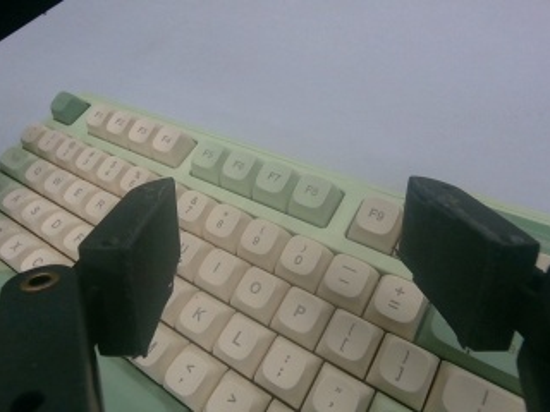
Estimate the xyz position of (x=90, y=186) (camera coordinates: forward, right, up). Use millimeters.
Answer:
(191, -96, 10)

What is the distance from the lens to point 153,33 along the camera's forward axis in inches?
13.78

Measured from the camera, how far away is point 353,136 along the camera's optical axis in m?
0.23

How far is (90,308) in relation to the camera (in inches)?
2.68

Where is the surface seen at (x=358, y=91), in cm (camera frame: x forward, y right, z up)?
(25.0, 5.5, 7.6)

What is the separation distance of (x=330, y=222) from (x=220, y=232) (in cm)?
4.6

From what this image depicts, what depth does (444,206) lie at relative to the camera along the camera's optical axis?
0.08m

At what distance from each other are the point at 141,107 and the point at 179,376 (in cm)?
21.5

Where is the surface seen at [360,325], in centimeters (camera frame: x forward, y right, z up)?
(12.8, 2.9, -4.1)

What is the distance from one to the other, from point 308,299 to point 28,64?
14.91 inches

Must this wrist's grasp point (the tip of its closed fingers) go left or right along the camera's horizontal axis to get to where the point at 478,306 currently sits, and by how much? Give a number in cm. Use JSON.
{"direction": "right", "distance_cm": 3.4}

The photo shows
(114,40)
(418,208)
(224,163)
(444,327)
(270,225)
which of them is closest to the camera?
(418,208)

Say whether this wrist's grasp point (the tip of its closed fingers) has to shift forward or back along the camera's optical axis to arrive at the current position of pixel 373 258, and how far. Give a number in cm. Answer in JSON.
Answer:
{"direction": "forward", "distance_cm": 3.2}

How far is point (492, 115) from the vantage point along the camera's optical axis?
0.715 ft

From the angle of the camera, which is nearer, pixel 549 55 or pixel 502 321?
pixel 502 321

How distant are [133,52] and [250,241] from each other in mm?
267

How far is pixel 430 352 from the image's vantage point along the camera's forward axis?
120mm

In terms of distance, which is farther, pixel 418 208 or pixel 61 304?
pixel 418 208

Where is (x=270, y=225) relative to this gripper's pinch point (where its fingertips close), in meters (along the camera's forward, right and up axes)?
(0.040, -0.007, -0.002)

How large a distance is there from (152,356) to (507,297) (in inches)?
4.52

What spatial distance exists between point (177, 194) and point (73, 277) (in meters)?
0.11

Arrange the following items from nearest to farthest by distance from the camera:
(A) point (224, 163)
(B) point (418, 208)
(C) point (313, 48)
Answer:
(B) point (418, 208) → (A) point (224, 163) → (C) point (313, 48)

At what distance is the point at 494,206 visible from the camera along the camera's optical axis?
147 millimetres

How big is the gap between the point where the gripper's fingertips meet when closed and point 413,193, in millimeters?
36

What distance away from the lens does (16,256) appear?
173 millimetres

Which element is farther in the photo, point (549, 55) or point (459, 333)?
point (549, 55)

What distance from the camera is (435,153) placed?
0.685ft
